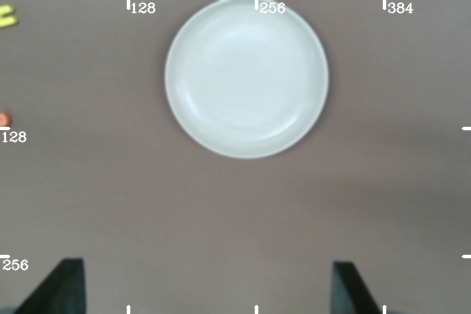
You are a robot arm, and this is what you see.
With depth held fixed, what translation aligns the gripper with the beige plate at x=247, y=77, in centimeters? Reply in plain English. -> Centering the claw on the beige plate at x=247, y=77 means moving it 2.4cm to the right and 6.6cm up.
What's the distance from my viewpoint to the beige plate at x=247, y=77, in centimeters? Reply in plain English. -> The range from the camera to the beige plate at x=247, y=77 is 53.4cm.
